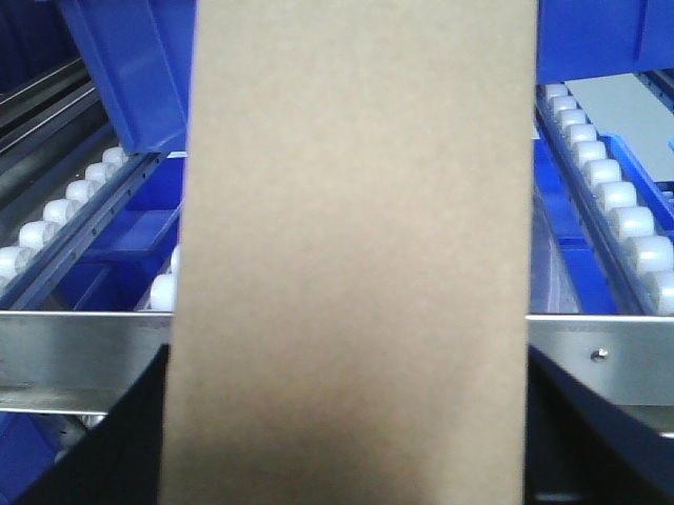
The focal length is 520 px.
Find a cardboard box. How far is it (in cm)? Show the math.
Position in the image: (354, 210)
Edge pixels: (181, 247), (529, 257)
Apparent size = √((529 - 181)² + (257 - 247)²) = 348 px
Real size ≈ 5.4 cm
Depth = focal length · real size / apparent size = 520 · 5.4 / 348 = 8.1 cm
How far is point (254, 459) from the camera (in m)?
0.079
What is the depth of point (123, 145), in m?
0.589
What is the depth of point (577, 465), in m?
0.082
